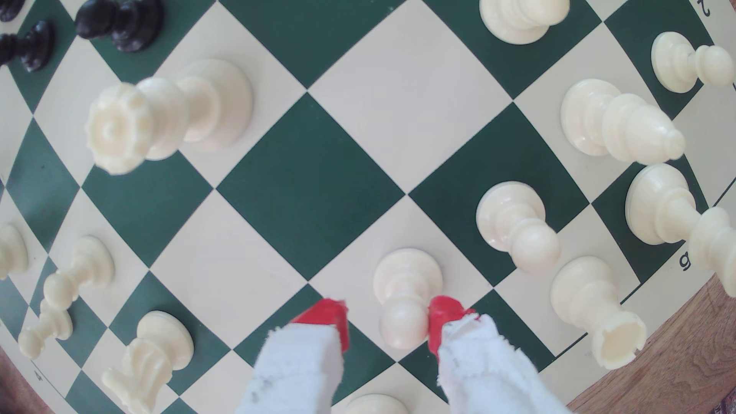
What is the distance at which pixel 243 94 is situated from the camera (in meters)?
0.110

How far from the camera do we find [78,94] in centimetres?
11.2

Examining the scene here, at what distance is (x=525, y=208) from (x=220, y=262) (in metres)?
0.084

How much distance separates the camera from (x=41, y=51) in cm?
10.2

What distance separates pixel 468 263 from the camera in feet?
0.417

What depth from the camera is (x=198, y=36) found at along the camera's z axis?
0.355ft

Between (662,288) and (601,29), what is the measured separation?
0.086 m

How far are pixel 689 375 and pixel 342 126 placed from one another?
16.7 cm

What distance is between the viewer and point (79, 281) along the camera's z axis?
0.378 feet

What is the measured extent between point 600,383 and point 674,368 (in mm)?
38

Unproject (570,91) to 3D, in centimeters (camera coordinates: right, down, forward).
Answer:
(4.7, -3.2, 11.0)

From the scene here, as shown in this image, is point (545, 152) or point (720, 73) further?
point (545, 152)

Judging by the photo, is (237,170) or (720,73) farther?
(237,170)

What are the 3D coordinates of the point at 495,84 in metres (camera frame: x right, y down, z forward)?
(0.027, -0.033, 0.112)

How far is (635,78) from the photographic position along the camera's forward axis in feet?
0.360

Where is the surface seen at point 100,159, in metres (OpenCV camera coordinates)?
(-0.051, -0.010, 0.069)

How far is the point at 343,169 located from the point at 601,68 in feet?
0.246

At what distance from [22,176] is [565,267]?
0.188 metres

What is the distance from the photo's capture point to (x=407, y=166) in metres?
0.119

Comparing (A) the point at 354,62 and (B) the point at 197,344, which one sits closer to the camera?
(A) the point at 354,62

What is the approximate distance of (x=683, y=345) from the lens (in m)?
0.140
